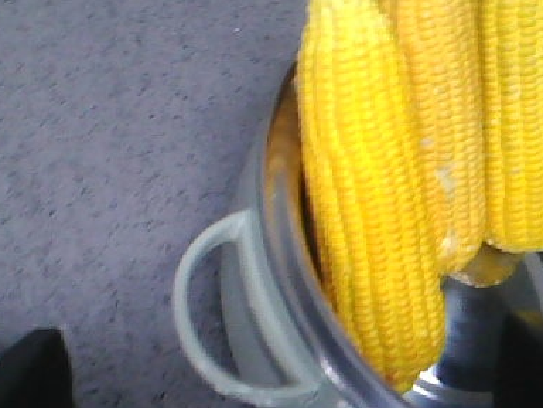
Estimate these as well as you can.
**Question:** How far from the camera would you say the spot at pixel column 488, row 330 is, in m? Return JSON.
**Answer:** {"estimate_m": 0.377}

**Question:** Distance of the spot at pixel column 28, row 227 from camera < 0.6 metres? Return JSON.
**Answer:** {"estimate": true}

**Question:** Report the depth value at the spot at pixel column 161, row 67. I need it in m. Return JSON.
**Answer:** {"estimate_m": 0.447}

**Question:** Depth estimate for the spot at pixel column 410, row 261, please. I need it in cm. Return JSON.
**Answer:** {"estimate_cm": 28.4}

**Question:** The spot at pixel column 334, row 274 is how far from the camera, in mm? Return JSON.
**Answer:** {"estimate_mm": 289}

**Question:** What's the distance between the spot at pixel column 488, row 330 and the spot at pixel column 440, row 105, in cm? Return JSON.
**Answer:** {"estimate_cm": 14.4}

